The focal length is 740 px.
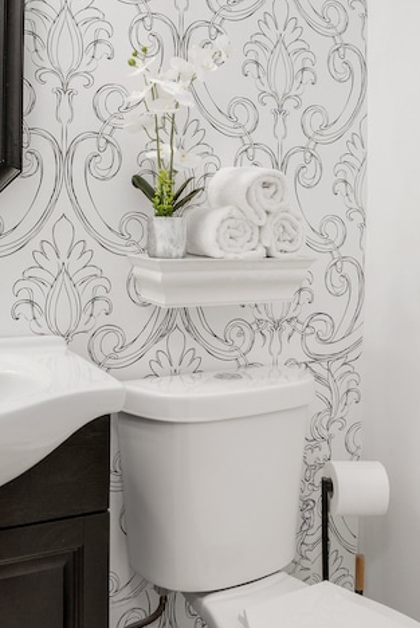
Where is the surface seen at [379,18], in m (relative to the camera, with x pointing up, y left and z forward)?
(0.77, -0.44, 1.87)

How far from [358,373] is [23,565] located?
42.8 inches

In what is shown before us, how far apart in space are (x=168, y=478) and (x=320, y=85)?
103 cm

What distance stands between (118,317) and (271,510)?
20.2 inches

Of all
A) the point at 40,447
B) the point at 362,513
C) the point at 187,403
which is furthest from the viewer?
the point at 362,513

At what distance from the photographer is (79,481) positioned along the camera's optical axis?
1233mm

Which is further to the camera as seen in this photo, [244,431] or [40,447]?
[244,431]

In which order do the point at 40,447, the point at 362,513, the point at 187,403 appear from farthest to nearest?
the point at 362,513, the point at 187,403, the point at 40,447

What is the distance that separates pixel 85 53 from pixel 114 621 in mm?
1243

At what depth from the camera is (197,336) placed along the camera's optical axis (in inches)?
68.8

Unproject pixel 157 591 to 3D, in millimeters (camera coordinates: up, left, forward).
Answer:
(-618, 122, 1737)

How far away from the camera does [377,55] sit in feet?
6.20

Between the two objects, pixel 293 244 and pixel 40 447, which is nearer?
pixel 40 447

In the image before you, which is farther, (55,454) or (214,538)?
(214,538)

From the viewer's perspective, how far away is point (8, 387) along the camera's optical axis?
1.30 meters

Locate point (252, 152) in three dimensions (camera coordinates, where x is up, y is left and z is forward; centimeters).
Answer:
(39, -10, 175)

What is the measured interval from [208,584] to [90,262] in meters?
0.69

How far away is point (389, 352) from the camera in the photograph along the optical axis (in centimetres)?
194

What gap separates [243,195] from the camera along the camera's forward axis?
152 centimetres

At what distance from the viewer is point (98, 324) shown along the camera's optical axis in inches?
63.2

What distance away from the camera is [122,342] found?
1.64 metres

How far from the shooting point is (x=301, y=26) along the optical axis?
1.79 metres

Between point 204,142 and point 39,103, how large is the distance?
0.40 m
